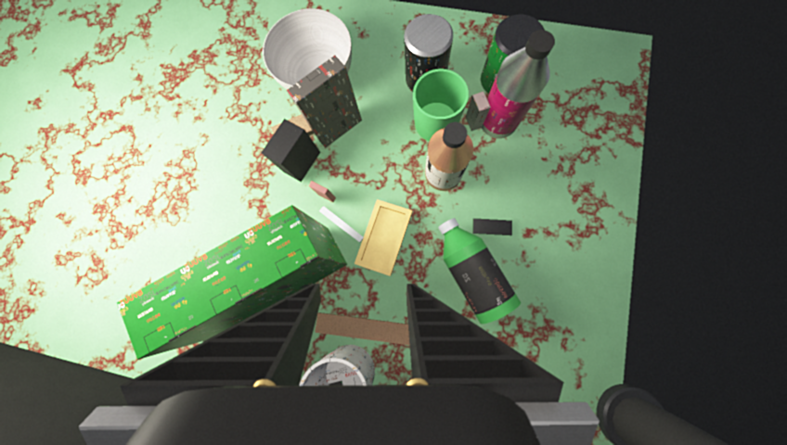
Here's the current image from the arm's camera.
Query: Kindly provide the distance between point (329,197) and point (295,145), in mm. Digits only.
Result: 96
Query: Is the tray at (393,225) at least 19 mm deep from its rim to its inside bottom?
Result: no
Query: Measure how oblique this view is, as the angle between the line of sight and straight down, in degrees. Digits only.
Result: 11
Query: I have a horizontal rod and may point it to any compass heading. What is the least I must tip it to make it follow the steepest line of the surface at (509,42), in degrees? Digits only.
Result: 0
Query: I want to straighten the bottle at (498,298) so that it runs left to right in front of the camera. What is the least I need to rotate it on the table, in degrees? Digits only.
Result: 61
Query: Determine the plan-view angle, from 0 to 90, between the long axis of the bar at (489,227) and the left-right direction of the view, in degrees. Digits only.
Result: 4
